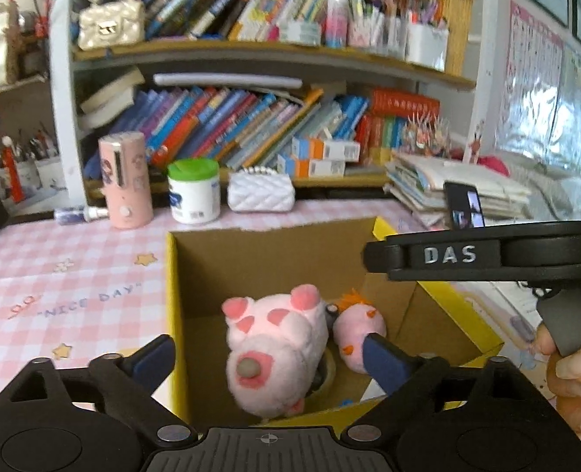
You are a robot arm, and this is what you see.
the pink tube at (126, 179) distance to camera:
0.490 m
depth at the pig at (274, 342):
0.213 m
the counter at (30, 290) vs the bookshelf at (269, 103) farther:
the bookshelf
the white quilted purse at (261, 192) camera depth:
0.592 m
the green-lidded tub at (194, 192) depth:
0.527 m
the point at (0, 223) distance to camera:
0.508 m
